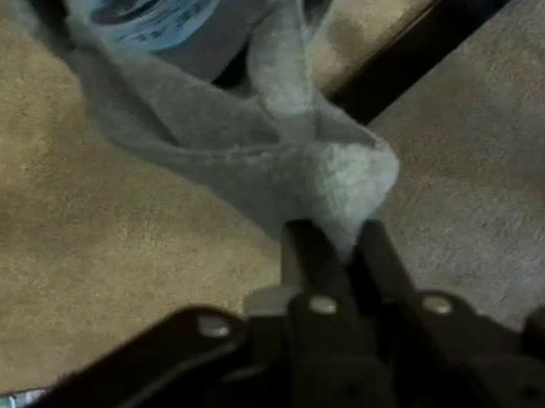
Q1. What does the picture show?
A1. A dark gripper is holding or touching a piece of grey fabric above a tan and grey surface, with a partly visible round blue item near the top.

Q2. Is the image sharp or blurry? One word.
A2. Blurry

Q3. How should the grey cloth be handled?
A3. Grip a fold of the fabric firmly and lift it slowly so it doesn't slip or snag on anything nearby.

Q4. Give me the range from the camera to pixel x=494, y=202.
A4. 4.9 feet.

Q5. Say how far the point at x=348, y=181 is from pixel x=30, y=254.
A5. 4.2 feet.

